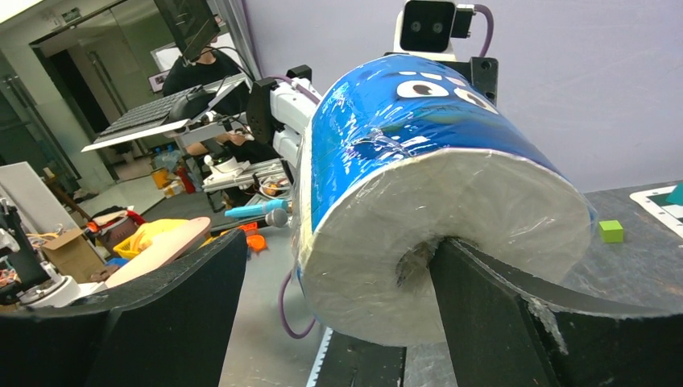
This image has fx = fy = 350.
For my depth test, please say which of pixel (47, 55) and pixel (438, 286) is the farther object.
The more distant is pixel (47, 55).
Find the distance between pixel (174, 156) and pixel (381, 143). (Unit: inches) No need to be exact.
Looks like 196 in.
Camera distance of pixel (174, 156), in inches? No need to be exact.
It's about 179 in away.
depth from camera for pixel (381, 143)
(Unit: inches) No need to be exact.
It's about 5 in away.
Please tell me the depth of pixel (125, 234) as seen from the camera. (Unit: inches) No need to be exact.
That's 121 in.
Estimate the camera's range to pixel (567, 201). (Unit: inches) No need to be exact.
5 in, roughly.
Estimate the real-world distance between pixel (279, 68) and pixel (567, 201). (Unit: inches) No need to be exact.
About 29 in.
